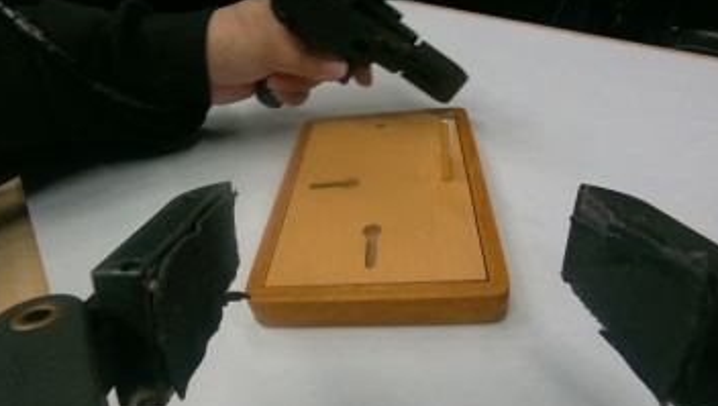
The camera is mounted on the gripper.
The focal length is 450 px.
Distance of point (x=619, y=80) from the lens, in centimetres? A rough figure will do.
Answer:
Close to 36cm.
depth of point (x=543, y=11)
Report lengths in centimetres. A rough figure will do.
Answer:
The depth is 140cm.
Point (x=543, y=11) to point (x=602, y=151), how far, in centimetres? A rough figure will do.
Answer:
Around 133cm.
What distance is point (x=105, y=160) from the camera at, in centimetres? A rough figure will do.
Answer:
About 37cm from the camera.
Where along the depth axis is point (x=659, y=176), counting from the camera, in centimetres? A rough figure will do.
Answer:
27cm or so.
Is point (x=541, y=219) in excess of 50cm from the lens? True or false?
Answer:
false
